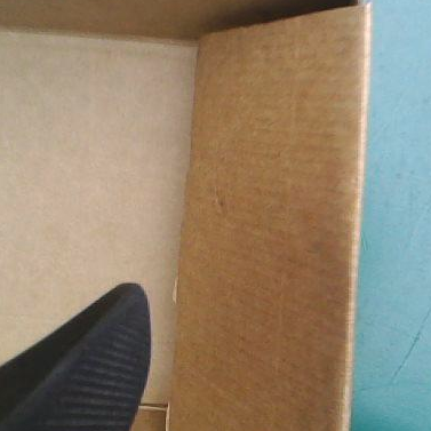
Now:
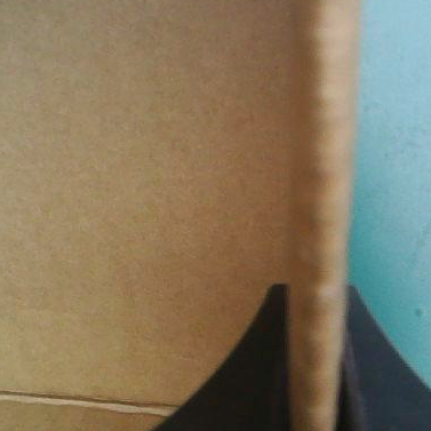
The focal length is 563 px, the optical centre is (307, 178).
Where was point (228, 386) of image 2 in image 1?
on the gripper
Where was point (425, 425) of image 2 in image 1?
on the gripper
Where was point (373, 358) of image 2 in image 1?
on the gripper
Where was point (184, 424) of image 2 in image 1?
on the gripper
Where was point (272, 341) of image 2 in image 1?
on the gripper
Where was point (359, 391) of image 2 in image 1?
on the gripper
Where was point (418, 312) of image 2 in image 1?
out of view
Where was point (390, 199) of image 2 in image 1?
out of view
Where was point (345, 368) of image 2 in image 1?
on the gripper
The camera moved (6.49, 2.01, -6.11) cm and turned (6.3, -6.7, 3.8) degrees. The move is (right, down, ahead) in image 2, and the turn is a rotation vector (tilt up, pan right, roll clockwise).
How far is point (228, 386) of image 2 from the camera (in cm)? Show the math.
Same point in image 1: it moves with the camera, so can't triangulate
Estimated depth ≈ 8.0 cm
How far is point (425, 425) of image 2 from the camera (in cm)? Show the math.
Same point in image 1: it moves with the camera, so can't triangulate
Estimated depth ≈ 7.1 cm
